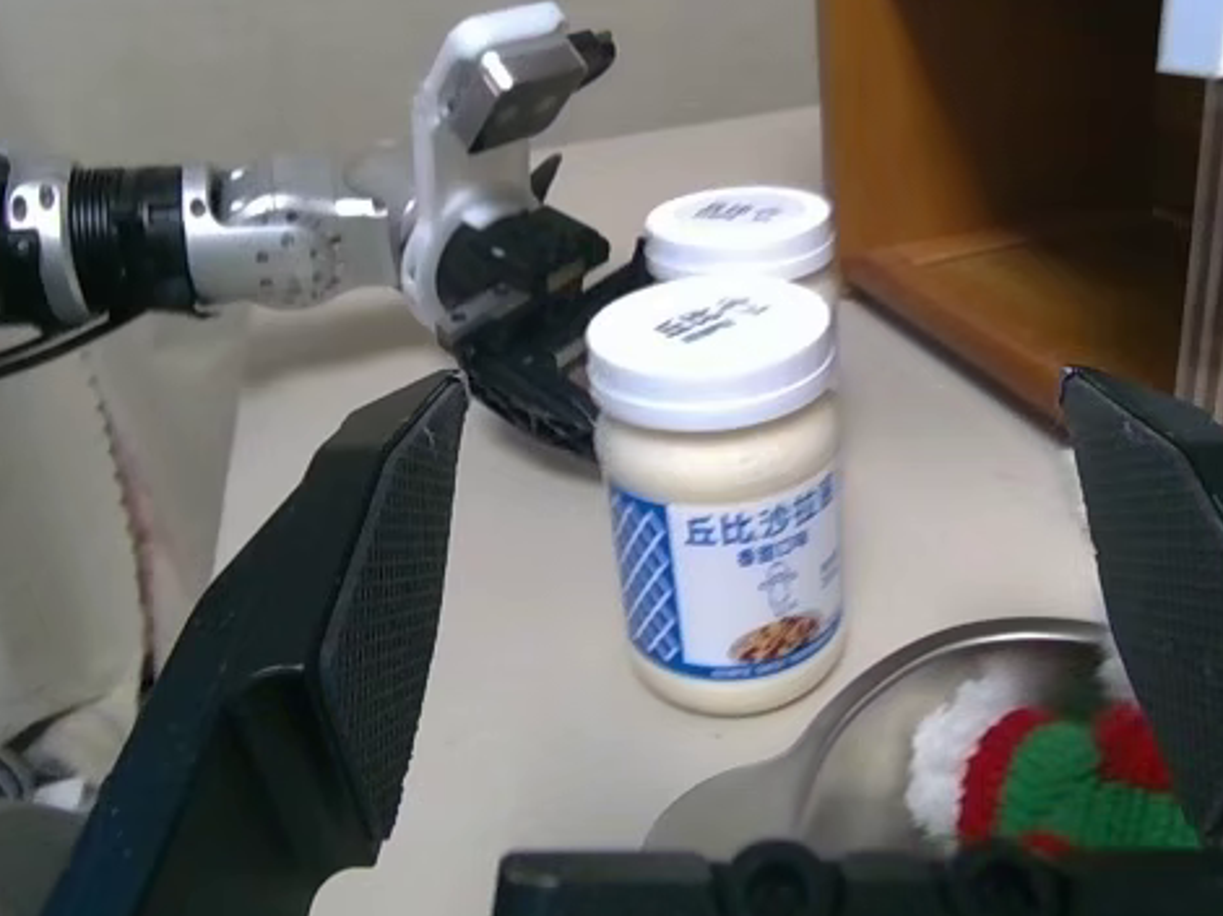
How big is the bottle near (709,365) along its longest side, in centimetres? Roughly is fine.
11 cm.
Could you tell me the width of the bottle near (709,365), in centimetres? Roughly is fine.
5 cm.
How far from the camera would you say the bottle near (709,365) is, in centimetres? Roughly is fine.
22 cm.
